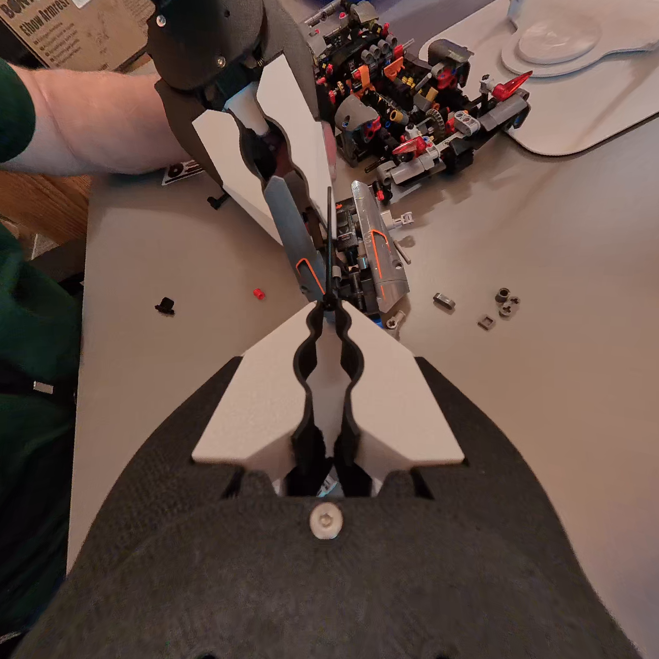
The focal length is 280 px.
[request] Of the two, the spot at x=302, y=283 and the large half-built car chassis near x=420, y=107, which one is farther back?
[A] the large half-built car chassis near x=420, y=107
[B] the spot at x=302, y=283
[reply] A
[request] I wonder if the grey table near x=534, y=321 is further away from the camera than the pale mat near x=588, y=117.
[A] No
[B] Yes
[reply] A
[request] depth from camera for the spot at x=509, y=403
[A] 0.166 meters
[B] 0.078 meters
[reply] A
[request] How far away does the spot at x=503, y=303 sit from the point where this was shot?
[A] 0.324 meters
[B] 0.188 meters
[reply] B
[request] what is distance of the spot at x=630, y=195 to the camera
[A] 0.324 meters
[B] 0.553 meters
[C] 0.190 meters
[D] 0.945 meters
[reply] C
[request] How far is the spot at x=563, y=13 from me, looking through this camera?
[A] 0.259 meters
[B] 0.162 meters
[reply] A
